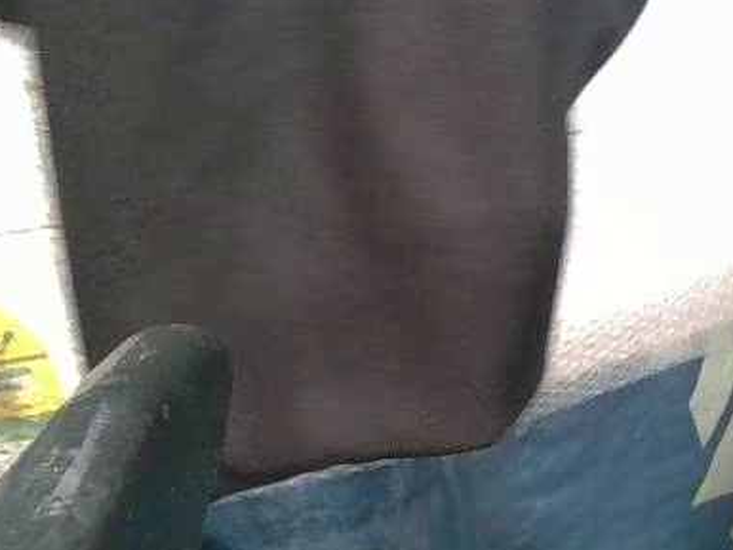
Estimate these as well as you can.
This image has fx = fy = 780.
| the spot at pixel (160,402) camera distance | 0.077m |
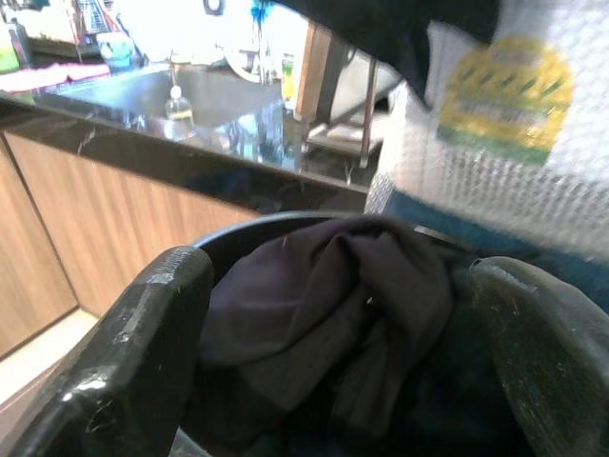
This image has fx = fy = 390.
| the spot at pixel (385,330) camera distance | 0.250m |
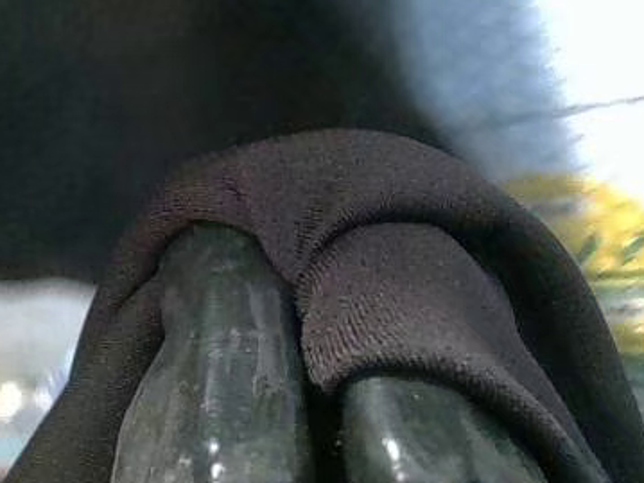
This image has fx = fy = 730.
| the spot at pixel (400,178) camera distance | 0.087m |
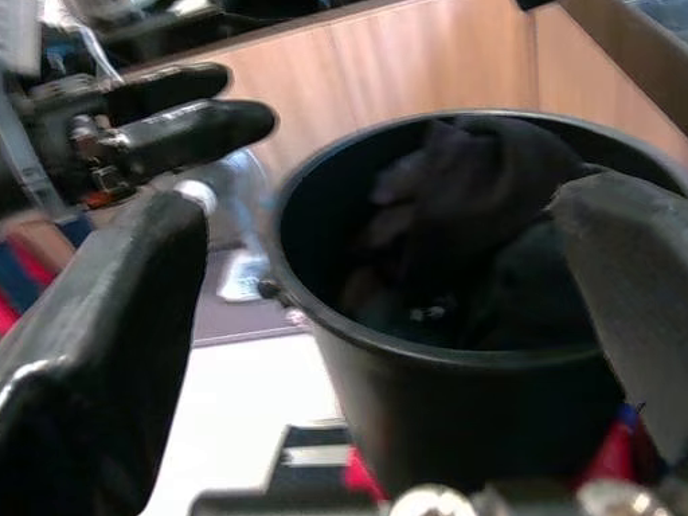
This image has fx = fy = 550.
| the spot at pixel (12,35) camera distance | 0.205m |
